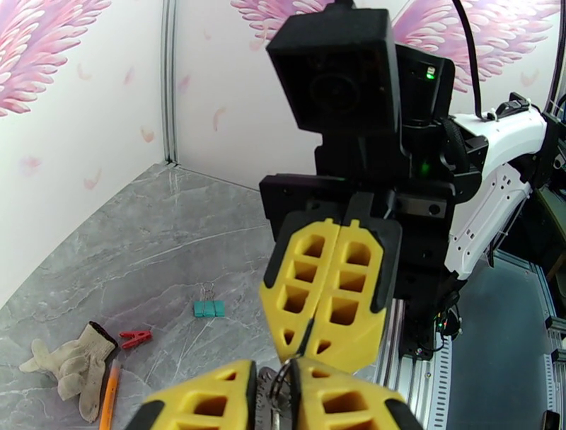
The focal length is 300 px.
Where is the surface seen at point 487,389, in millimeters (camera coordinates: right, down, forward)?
(400, 319, 372)

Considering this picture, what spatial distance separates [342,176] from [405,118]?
6.7 cm

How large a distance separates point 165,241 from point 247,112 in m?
0.401

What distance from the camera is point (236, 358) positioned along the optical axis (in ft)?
1.397

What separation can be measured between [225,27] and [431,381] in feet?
2.987

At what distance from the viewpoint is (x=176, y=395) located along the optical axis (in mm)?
63

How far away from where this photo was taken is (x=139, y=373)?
0.374 meters

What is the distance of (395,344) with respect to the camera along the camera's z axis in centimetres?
46.5

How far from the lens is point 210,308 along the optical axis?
48.1 cm

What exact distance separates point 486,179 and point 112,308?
659 mm

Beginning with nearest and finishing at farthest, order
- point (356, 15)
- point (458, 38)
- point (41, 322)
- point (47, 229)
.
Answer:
1. point (356, 15)
2. point (41, 322)
3. point (458, 38)
4. point (47, 229)

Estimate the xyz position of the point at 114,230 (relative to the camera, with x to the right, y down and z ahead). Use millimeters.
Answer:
(-373, 22, 608)

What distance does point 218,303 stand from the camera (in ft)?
1.604

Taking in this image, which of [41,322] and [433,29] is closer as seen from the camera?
[41,322]

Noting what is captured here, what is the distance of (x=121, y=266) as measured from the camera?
0.534 metres

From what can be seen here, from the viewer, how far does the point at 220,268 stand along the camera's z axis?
22.33 inches

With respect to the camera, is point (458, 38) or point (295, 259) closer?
point (295, 259)
